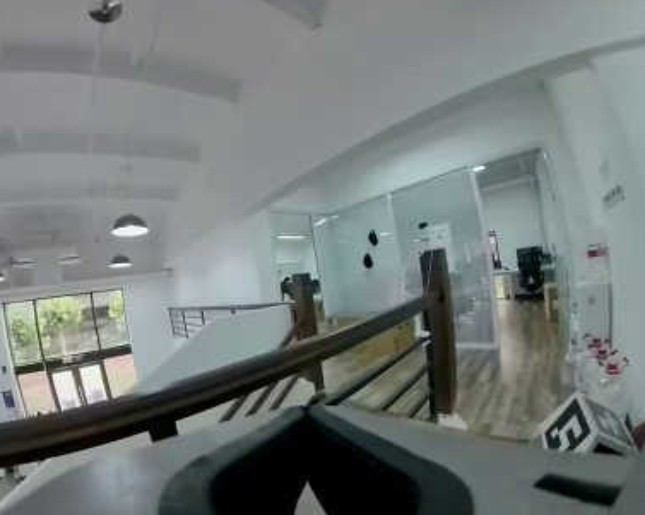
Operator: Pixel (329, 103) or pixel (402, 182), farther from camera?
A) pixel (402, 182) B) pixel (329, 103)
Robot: A) pixel (402, 182)
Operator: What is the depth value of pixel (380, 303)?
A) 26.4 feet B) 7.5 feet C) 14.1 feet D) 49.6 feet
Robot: C) 14.1 feet
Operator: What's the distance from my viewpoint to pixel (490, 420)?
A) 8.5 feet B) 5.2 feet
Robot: B) 5.2 feet
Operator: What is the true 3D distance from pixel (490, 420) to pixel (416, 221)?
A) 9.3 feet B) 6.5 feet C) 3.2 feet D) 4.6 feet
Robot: A) 9.3 feet
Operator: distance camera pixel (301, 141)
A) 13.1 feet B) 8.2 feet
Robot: B) 8.2 feet
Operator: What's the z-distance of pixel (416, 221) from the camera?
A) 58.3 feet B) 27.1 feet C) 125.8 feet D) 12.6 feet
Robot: D) 12.6 feet
